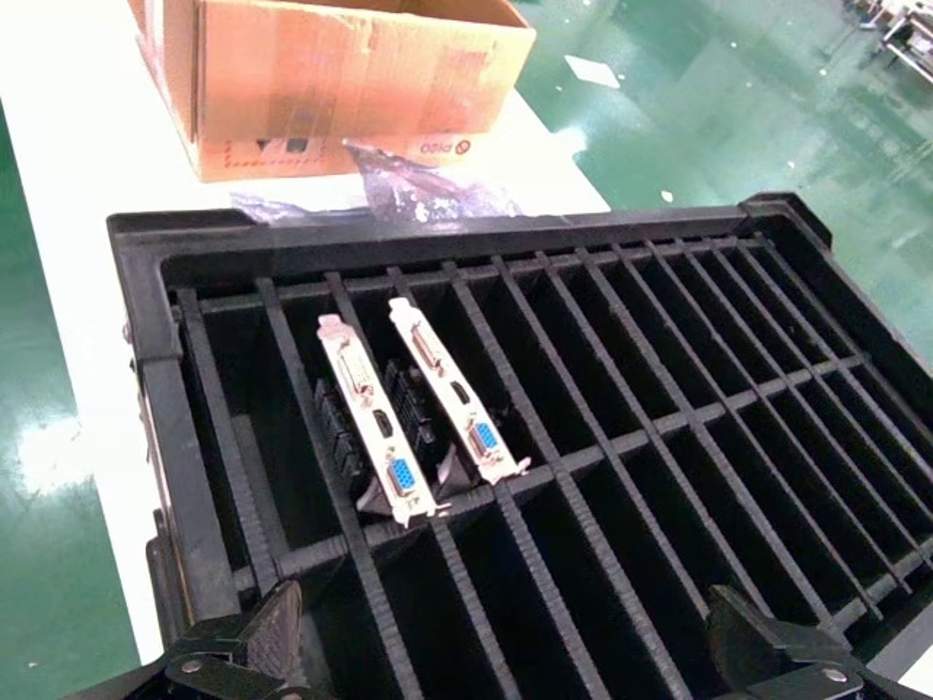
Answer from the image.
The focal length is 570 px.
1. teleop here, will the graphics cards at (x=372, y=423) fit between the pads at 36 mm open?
yes
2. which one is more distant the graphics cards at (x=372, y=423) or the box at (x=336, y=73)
the box
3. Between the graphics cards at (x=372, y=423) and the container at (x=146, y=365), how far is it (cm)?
9.5 cm
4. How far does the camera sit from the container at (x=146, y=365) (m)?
0.232 m
